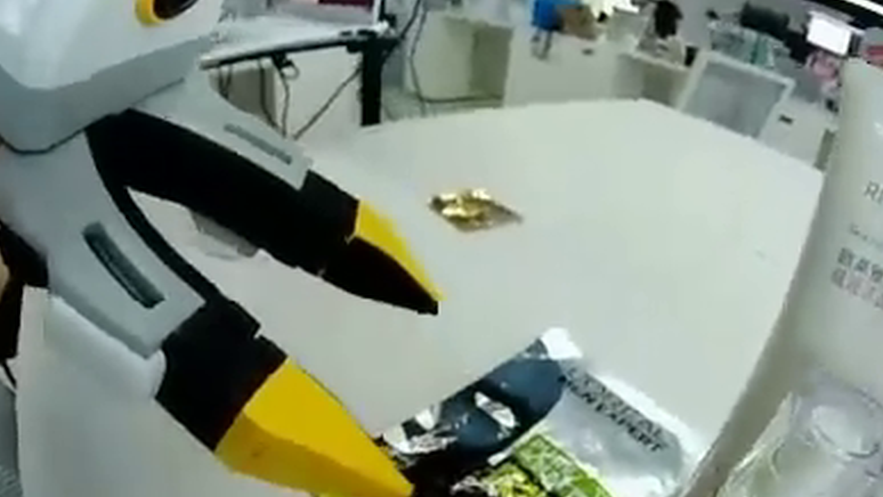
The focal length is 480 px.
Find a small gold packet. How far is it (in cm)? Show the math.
Position in the image: (468, 208)
Opposite edges: (434, 210), (512, 210)
Span in pixels = 512 - 434 = 78 px
True span ~ 6.8 cm
Depth = focal length * true span / span in pixels = 480 * 6.8 / 78 = 41.8 cm
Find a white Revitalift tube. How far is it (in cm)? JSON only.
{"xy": [875, 304], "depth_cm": 8.8}
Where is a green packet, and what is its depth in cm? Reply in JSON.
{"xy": [544, 434], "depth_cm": 21.5}
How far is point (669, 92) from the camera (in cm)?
234.9
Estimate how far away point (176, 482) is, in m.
0.17
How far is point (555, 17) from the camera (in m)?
2.61
